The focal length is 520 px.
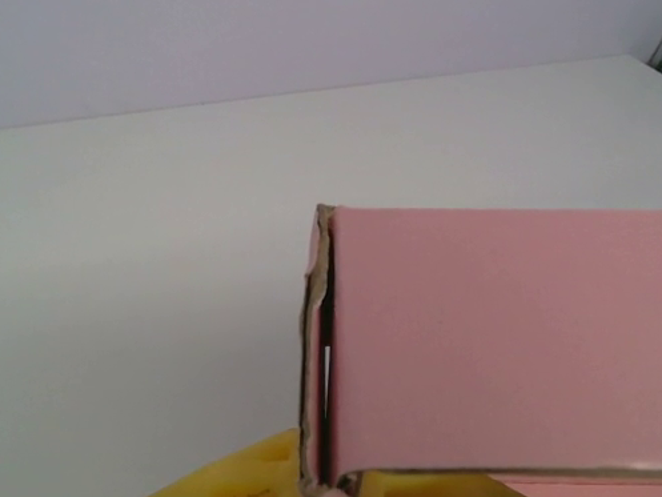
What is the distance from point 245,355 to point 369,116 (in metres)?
0.314

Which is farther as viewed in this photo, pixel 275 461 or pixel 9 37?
pixel 9 37

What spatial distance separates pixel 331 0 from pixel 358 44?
5.9 centimetres

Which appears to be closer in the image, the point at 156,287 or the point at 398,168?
the point at 156,287

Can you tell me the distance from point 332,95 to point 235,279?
0.926 ft

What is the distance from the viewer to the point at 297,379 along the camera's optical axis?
0.310 m

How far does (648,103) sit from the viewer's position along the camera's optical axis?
0.643m

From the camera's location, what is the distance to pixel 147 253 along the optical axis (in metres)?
0.366

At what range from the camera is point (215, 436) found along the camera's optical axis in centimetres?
27.8

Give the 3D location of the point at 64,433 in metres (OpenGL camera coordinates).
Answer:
(-0.141, -0.098, -0.267)

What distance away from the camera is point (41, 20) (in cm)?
41.3

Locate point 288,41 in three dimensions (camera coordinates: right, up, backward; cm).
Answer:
(-4.2, 20.2, -51.5)

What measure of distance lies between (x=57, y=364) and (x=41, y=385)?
0.049 ft

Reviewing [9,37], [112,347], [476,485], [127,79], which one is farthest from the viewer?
[127,79]

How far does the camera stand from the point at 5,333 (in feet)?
1.000

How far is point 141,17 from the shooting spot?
44.4 centimetres

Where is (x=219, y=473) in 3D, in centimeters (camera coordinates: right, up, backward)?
(-1.6, -3.2, -7.3)

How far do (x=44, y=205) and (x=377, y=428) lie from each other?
39.1 centimetres

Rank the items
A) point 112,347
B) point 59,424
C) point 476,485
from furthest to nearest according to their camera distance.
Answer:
1. point 112,347
2. point 59,424
3. point 476,485

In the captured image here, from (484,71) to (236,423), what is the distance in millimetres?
537

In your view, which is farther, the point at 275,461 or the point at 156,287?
the point at 156,287

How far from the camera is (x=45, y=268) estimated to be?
34.5 centimetres

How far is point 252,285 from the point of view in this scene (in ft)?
1.175
